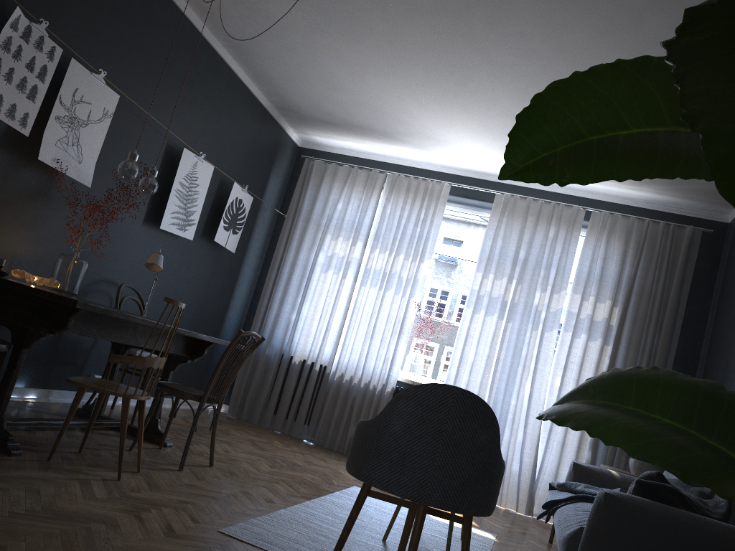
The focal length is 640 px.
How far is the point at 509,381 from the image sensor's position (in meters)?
5.66

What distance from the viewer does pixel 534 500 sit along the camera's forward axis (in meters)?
5.41

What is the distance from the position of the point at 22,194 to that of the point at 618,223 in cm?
474

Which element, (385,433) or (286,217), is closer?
(385,433)

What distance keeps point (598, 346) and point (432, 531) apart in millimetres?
2687

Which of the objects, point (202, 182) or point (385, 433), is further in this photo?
point (202, 182)

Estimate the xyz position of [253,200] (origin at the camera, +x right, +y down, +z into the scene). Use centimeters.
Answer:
(-113, -84, 631)

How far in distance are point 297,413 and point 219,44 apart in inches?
134

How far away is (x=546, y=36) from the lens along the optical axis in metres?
3.83

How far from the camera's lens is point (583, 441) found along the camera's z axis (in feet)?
17.8

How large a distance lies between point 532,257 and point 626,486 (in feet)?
7.61

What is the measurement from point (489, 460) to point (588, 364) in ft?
11.2

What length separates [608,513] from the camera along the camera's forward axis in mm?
2366

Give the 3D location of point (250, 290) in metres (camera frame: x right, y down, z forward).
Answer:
(-1.23, 0.06, 6.70)

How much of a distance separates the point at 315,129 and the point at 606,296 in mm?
3247

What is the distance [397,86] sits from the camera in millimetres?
5024

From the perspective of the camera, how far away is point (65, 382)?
445cm

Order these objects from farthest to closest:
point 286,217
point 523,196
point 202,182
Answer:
point 286,217 > point 523,196 > point 202,182

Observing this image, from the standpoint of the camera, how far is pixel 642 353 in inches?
215

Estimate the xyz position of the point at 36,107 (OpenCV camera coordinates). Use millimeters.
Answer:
(-1870, -1010, 3600)

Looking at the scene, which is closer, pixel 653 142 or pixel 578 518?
pixel 653 142

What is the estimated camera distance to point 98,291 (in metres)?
4.55

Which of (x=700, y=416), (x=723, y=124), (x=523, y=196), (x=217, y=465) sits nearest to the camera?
(x=723, y=124)
